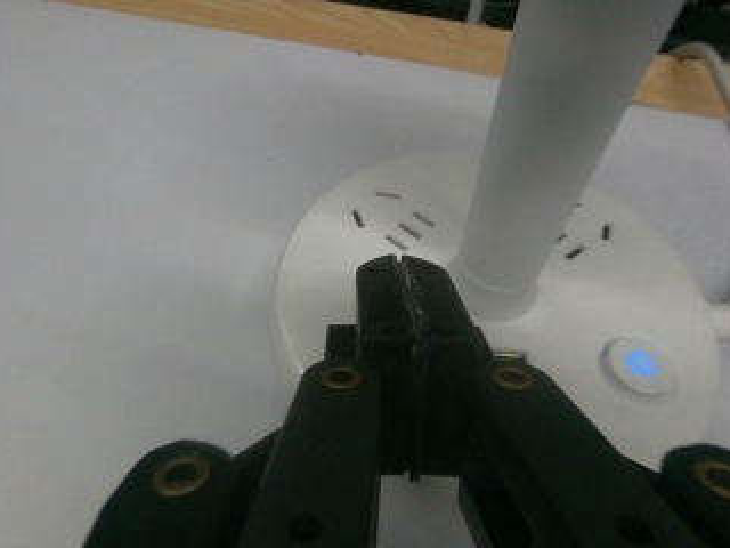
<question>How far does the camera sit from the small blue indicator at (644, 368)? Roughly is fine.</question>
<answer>119 mm</answer>
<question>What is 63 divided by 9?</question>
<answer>7</answer>
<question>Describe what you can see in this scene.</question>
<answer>A white device with a round base and a thick upright column stands on a pale surface. The base has slots like those of power sockets and a button lit in blue. A black gripper reaches in from the bottom, and a strip of light wood runs along the top.</answer>
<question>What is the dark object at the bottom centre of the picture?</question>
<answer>A black robot gripper</answer>
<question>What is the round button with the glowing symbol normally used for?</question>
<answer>It is normally used to turn the device on or off.</answer>
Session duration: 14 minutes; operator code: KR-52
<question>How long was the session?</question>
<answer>14 minutes</answer>
